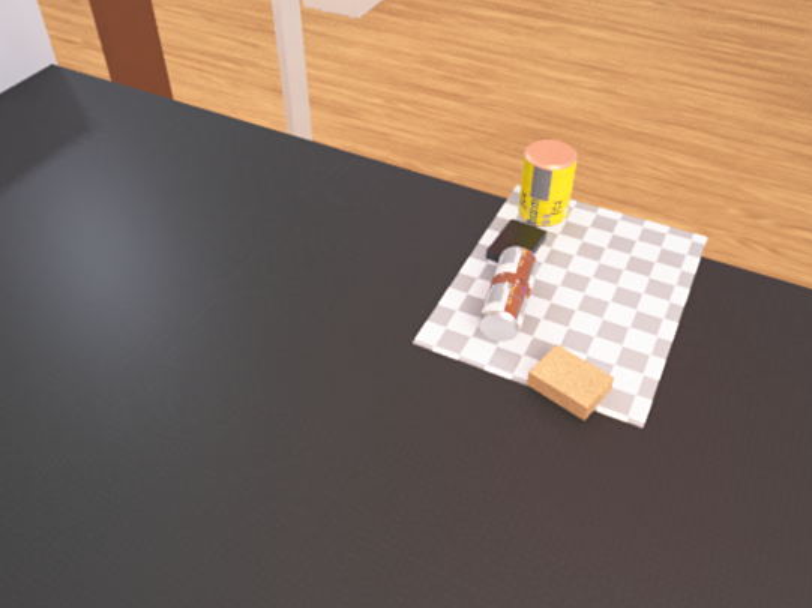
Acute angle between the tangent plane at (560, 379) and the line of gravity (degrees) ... 89 degrees
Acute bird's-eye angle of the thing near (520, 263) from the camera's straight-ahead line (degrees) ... 18 degrees
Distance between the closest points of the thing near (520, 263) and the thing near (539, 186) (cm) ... 11 cm
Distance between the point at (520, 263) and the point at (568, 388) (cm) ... 19 cm
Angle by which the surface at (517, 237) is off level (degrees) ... 0 degrees
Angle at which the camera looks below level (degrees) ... 45 degrees
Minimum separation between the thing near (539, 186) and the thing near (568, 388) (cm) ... 25 cm
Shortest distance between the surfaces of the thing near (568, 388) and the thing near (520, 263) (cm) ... 5 cm
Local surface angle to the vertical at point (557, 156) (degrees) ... 89 degrees
